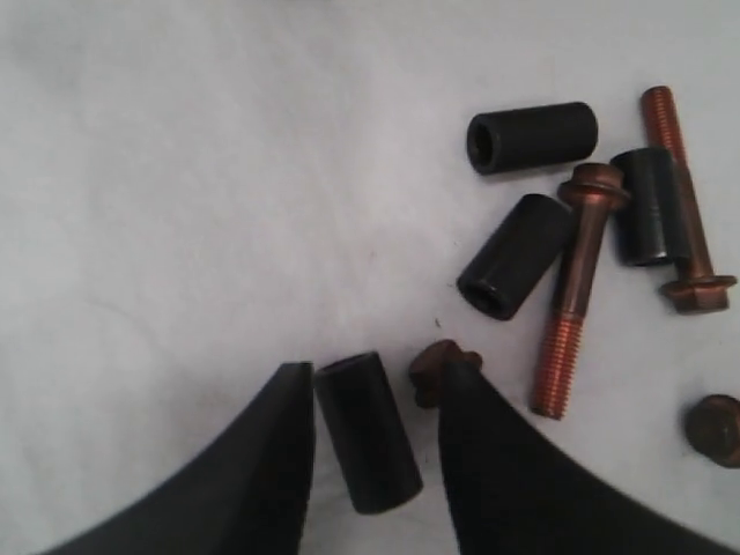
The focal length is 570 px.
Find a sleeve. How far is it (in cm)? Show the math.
Location: (368, 437)
Edges: (342, 359), (392, 508)
Span in the image = sqrt((392 - 342)^2 + (508 - 359)^2) = 157 px
Physical span ≈ 3.5 cm
Depth = focal length * physical span / span in the image = 570 * 3.5 / 157 = 12.7 cm
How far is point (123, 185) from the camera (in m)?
0.14
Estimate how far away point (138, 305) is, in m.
0.14
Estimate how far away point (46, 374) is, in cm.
13.1
